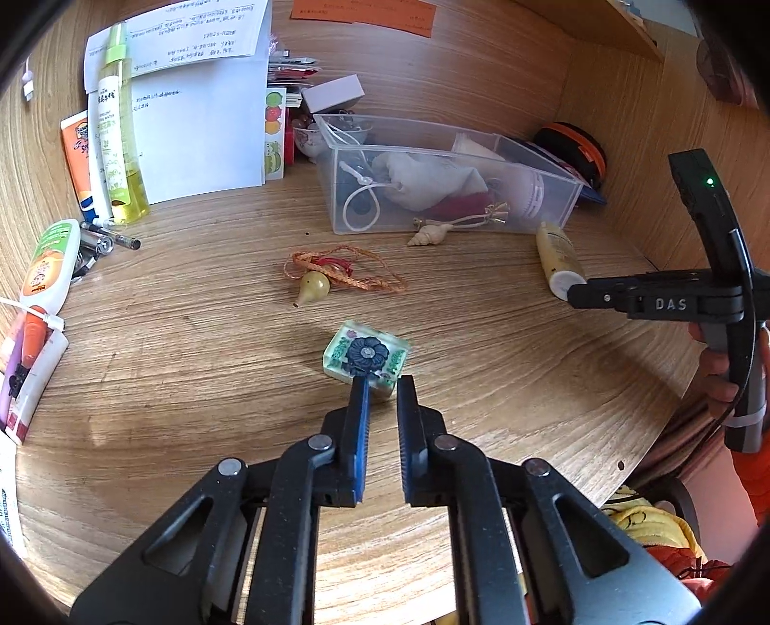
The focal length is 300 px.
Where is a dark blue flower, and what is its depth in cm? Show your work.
Position in the image: (367, 355)
Edges: (355, 375), (376, 338)
Size in pixels = √((376 − 355)² + (375 − 338)²) = 43 px
Actual size ≈ 1.9 cm
Depth = focal length × actual size ÷ size in pixels = 300 × 1.9 ÷ 43 = 13.3 cm
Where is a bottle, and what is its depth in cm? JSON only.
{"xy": [562, 268], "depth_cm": 19.6}
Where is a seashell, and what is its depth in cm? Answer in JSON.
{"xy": [431, 235], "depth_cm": 22.2}
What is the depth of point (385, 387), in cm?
12.4
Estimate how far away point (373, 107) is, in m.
0.366
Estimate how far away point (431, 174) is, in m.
0.203
